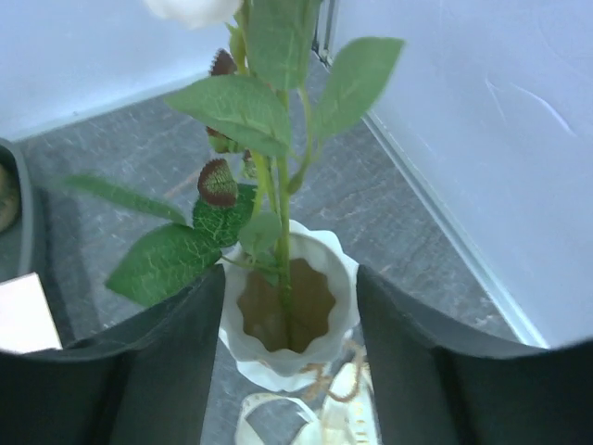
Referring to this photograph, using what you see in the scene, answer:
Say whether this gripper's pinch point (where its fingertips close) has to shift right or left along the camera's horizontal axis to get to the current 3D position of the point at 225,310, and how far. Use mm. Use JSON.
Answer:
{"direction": "left", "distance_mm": 30}

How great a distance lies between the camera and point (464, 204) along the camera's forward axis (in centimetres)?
45.1

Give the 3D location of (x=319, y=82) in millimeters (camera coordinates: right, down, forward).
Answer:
(37, -212, 547)

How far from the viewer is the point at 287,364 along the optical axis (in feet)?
0.503

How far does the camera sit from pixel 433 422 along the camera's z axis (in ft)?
0.225

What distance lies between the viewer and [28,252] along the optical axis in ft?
1.144

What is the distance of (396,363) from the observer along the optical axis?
9.2 cm

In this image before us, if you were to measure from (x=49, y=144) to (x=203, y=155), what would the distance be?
0.207 metres

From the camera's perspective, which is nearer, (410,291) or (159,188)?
(410,291)

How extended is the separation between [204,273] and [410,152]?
0.424 m

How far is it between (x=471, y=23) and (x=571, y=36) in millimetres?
98

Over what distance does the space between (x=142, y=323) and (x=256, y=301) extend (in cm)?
9.7

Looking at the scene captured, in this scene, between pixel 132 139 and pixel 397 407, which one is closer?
pixel 397 407

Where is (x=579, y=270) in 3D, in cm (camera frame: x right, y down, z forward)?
(27.9, 4.6, 35.1)

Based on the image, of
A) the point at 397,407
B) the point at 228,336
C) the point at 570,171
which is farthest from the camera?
the point at 570,171

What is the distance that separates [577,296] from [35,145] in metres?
0.666

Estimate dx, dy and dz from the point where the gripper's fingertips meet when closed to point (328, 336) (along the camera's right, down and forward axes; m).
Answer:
(0.017, 0.030, 0.014)

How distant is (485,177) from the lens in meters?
0.410

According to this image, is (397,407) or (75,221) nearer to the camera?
(397,407)

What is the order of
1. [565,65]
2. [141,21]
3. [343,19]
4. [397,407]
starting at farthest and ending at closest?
[343,19] > [141,21] > [565,65] > [397,407]

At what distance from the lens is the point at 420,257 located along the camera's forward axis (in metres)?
0.430

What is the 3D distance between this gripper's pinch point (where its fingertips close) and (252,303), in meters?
0.042

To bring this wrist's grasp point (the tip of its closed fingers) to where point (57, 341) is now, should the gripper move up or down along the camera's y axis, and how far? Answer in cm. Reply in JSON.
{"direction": "down", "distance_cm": 8.7}

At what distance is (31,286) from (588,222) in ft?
1.695

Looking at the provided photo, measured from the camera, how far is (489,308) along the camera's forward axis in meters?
0.406

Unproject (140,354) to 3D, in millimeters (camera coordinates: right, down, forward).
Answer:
(-29, 24, 67)

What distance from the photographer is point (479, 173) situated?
0.417m
